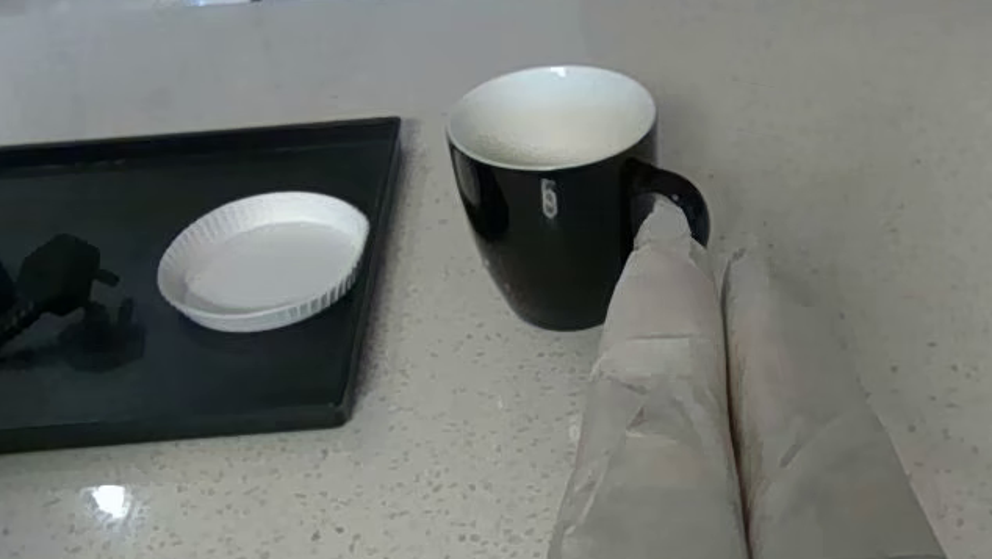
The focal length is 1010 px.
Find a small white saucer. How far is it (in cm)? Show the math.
Position in the image: (263, 260)
Edges: (157, 282), (366, 244)
Size in pixels = sqrt((366 - 157)**2 + (282 - 244)**2) = 212 px
Actual size ~ 9.5 cm
Depth = focal length * actual size / size in pixels = 1010 * 9.5 / 212 = 45.3 cm
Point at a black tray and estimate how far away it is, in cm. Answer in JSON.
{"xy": [16, 182], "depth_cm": 53.5}
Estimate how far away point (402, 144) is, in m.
0.558
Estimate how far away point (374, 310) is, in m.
0.460
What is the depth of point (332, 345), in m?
0.441
